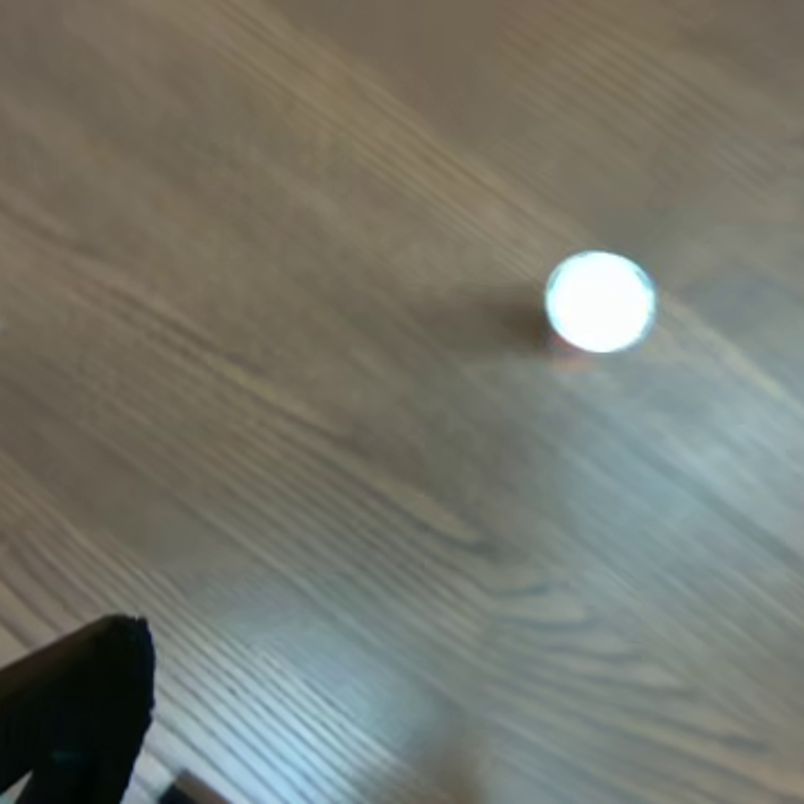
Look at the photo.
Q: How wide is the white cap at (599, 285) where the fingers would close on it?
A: 3.8 cm
